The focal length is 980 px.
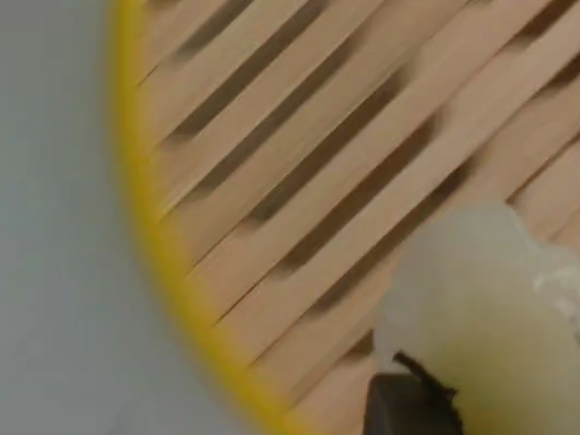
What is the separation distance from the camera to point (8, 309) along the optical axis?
0.250 meters

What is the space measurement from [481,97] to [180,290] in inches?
3.39

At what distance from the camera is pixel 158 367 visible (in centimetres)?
25.4

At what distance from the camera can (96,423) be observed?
9.98 inches

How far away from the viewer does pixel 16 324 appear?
0.820 feet

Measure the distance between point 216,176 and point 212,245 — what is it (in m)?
0.017

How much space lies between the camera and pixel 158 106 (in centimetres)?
23.6

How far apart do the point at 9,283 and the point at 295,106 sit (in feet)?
0.284

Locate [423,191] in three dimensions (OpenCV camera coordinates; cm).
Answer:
(3.2, -0.6, 24.4)

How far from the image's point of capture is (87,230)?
251 millimetres

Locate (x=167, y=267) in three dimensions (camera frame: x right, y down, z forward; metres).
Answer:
(-0.029, 0.012, 0.237)

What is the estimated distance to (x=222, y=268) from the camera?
238mm

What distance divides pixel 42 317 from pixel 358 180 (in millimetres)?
88

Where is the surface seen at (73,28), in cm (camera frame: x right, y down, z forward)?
(-5.6, -4.9, 25.0)

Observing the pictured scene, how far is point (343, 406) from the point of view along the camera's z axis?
0.238 metres

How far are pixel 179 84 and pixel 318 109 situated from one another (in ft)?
0.113

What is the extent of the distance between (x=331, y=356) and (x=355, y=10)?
8.4 centimetres

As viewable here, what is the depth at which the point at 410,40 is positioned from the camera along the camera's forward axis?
0.802 feet
